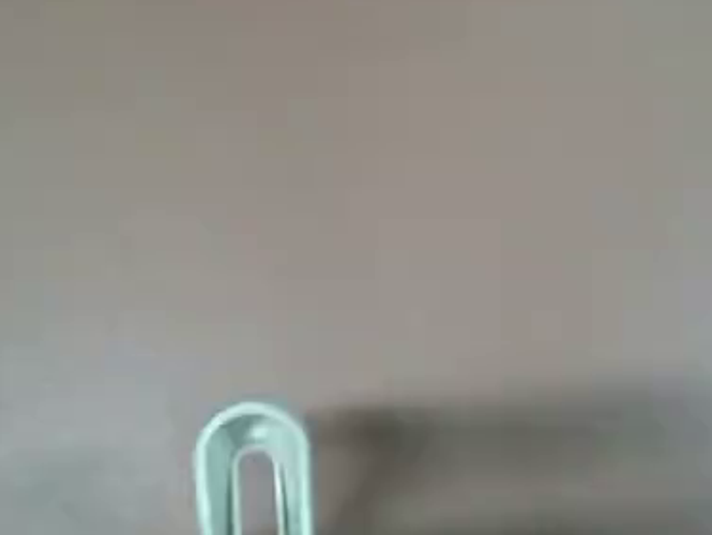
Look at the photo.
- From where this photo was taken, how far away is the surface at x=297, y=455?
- Approximately 26.7 centimeters
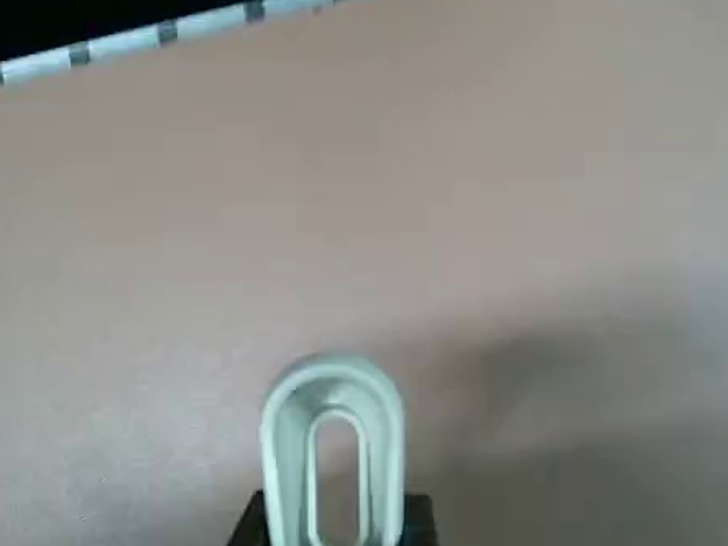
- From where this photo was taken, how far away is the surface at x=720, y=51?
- Approximately 28.6 centimeters
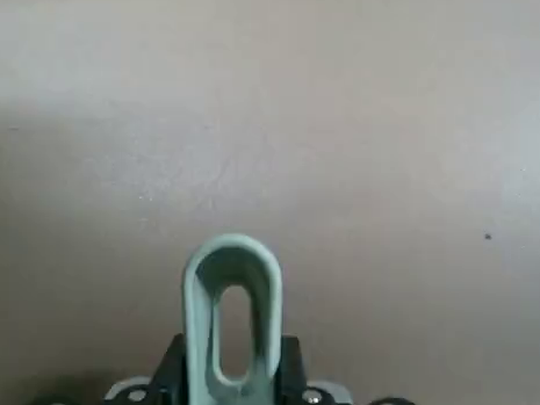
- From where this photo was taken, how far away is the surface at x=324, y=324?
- Approximately 23.3 centimeters
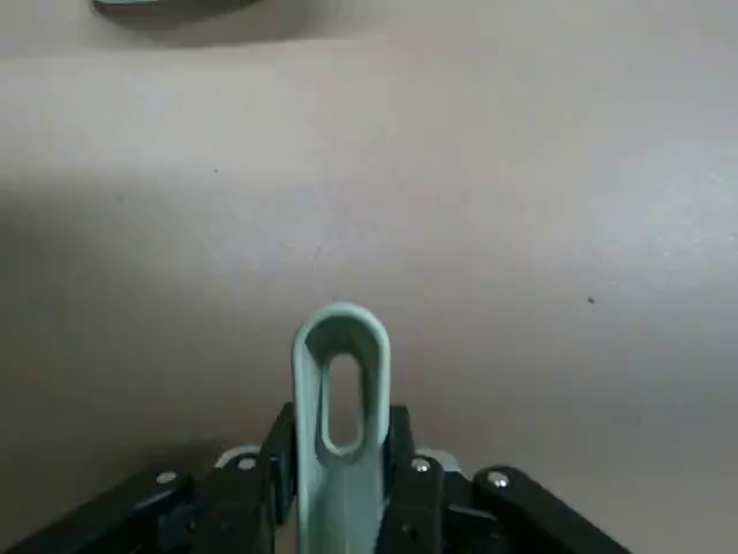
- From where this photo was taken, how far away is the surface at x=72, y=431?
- Approximately 22.6 centimeters
